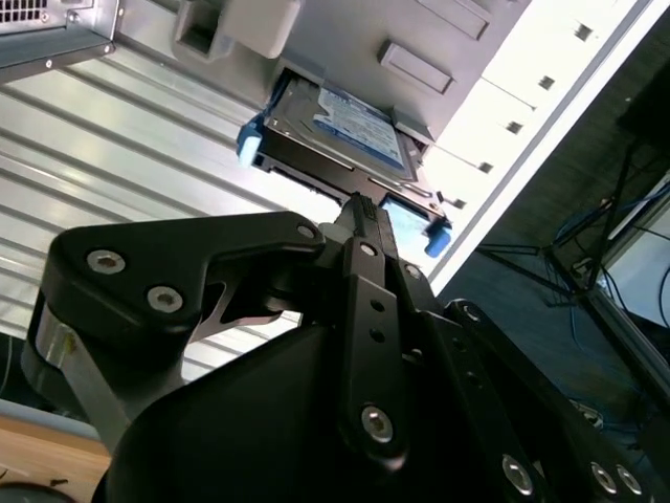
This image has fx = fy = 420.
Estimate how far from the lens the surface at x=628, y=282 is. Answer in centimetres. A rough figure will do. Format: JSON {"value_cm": 128}
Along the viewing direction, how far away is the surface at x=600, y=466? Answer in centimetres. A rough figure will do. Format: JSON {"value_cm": 8}
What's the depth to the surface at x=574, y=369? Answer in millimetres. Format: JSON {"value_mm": 1644}
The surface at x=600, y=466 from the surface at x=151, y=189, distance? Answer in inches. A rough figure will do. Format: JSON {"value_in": 15}
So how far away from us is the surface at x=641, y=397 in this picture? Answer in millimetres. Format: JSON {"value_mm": 1733}
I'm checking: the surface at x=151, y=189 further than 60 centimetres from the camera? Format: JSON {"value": false}
